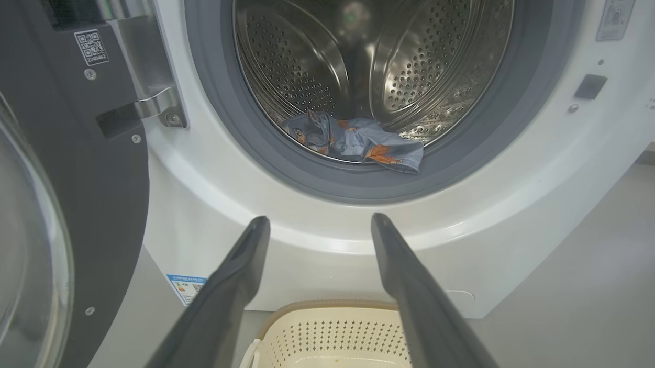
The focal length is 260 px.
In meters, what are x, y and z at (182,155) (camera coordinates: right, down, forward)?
(-0.151, -0.030, 0.266)

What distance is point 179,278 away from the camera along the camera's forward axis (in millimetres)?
414

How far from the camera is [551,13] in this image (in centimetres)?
18.6

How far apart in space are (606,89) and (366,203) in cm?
25.6

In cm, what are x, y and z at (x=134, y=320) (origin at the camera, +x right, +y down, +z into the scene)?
(-36.0, 25.4, 47.1)

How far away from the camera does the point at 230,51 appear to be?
0.703 ft

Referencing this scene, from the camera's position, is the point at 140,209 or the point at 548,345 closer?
the point at 140,209

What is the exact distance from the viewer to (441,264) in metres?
0.37

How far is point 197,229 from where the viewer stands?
327 millimetres

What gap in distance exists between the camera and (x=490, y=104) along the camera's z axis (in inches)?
10.39

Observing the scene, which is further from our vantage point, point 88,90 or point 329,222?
point 329,222

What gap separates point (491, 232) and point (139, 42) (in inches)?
16.23

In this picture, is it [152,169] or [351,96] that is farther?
[351,96]

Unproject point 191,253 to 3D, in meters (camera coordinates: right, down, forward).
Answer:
(-0.192, 0.098, 0.364)

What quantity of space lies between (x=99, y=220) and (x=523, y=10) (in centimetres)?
38.4

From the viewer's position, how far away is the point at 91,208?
17.5 cm

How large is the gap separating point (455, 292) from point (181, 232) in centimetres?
42.8

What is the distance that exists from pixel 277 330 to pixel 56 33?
1.294 ft

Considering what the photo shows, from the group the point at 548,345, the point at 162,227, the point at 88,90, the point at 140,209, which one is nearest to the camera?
the point at 88,90

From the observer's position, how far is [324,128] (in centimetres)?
38.9

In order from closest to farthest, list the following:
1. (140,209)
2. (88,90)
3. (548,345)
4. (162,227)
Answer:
1. (88,90)
2. (140,209)
3. (162,227)
4. (548,345)

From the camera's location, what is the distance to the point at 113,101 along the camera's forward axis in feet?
0.57

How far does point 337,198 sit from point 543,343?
51.2 cm
